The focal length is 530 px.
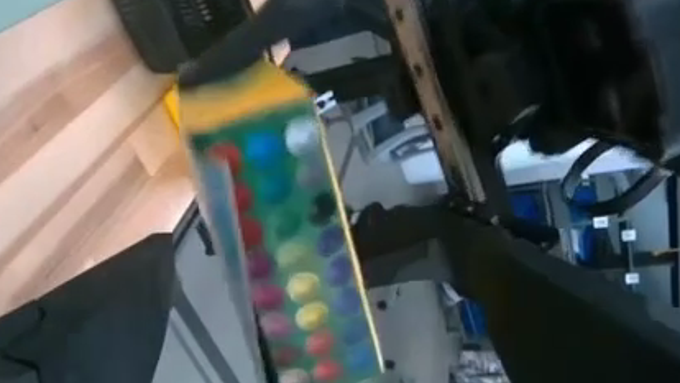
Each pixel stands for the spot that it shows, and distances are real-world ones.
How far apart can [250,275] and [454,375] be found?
3669 millimetres

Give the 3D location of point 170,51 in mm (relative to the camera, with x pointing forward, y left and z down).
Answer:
(458, 153, -125)

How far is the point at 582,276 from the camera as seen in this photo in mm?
89

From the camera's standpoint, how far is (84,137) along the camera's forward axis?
39.7cm

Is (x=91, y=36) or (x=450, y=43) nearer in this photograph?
(x=450, y=43)

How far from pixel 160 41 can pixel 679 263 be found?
4.97m

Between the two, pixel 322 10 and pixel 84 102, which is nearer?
pixel 322 10

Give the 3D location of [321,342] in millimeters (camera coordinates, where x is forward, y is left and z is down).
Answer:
(124, 5, 34)

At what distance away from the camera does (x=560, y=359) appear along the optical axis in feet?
0.28

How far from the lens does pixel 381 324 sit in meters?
3.67

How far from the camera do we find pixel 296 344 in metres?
0.12

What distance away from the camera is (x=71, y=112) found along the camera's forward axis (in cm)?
38.7

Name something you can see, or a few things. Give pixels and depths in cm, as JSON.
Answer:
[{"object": "box", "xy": [278, 255], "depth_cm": 11.2}]

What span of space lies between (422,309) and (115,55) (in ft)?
14.64

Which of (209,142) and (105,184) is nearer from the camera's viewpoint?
(209,142)

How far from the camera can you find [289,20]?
15.4 centimetres

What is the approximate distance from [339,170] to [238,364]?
159.4cm

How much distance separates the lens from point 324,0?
6.14 inches
